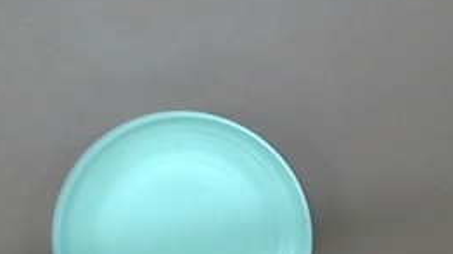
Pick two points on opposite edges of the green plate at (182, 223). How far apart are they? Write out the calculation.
Real size ~ 19.9 cm
Opposite edges: (52, 238), (312, 238)
Size in the image = 312 - 52 = 260 px
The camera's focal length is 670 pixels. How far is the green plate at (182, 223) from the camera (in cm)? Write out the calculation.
Distance = focal length * real size / size in the image = 670 * 19.9 / 260 = 51.3 cm
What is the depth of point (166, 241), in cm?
53.5
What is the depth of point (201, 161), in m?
0.527
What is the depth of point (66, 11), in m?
0.518
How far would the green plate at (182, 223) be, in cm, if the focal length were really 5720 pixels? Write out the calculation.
Distance = focal length * real size / size in the image = 5720 * 19.9 / 260 = 437.8 cm
